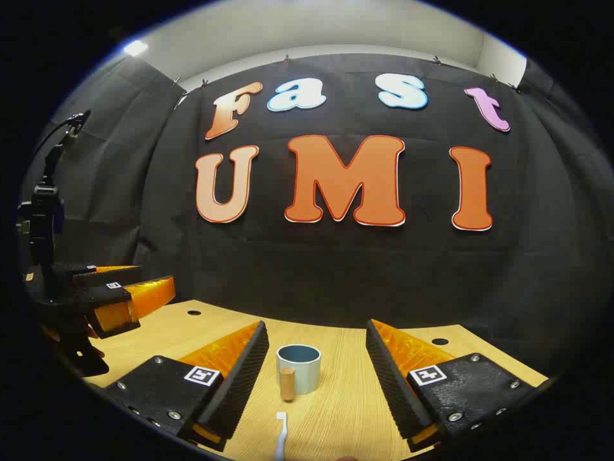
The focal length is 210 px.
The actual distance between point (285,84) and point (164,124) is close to 759 mm.
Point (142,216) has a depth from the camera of 841 mm.
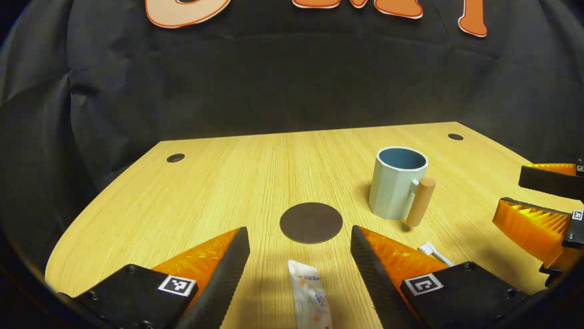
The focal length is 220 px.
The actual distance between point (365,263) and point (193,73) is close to 548 mm.
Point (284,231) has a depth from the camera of 274 mm.
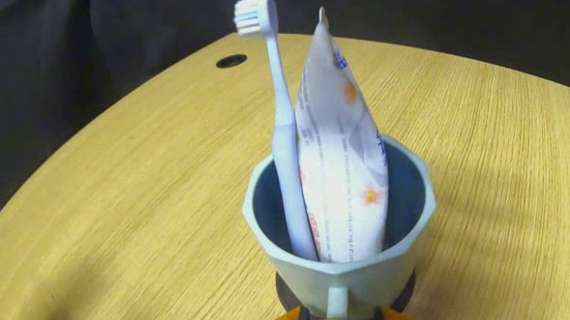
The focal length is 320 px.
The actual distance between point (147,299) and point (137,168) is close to 177 mm.
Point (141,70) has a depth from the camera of 597 mm.
